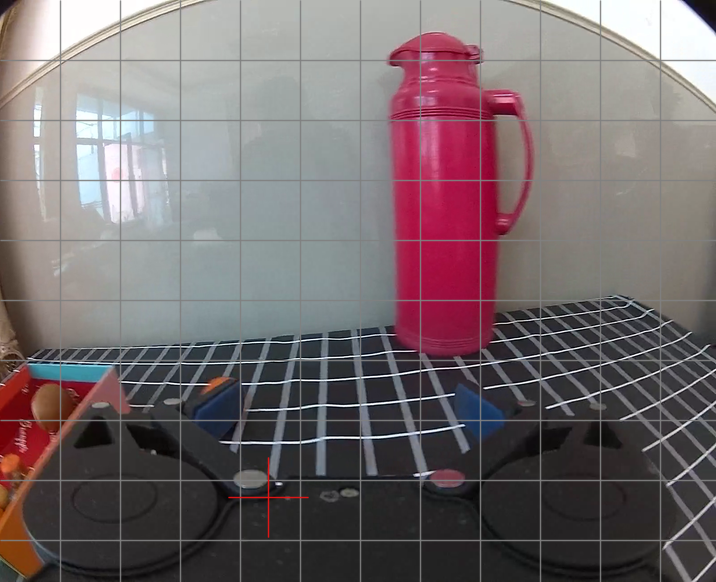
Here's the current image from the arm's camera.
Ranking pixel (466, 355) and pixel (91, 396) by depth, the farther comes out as pixel (466, 355).
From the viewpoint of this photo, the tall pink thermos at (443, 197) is 33 cm away.
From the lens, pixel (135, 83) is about 35 cm away.
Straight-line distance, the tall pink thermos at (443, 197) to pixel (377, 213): 13 cm.
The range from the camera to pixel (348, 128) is 40 cm.
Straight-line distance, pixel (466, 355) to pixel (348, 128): 33 cm.
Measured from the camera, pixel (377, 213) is 45 cm away.
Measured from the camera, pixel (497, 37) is 35 cm away.
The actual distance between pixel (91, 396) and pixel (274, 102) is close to 41 cm.
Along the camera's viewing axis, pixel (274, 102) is 38 cm out.
